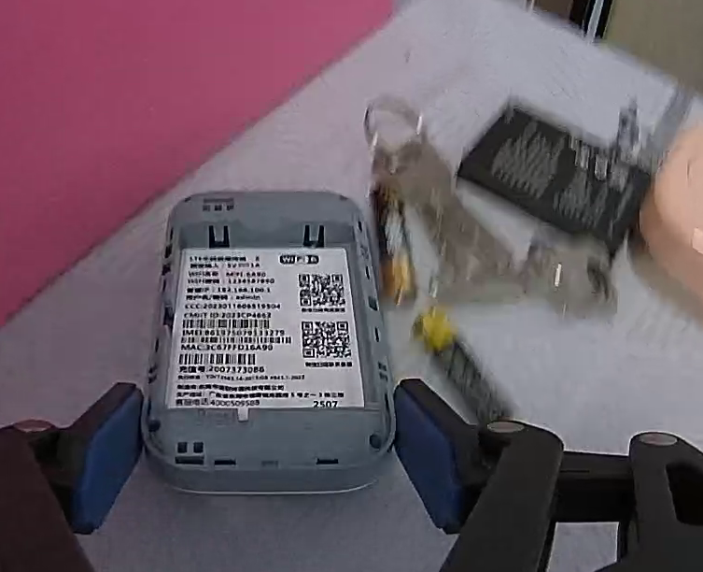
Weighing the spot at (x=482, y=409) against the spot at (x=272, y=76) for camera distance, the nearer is the spot at (x=482, y=409).
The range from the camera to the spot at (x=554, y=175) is 24.0 cm.
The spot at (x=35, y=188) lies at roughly 17.2 cm from the camera.
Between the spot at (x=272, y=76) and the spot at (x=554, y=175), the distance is 10.7 cm.
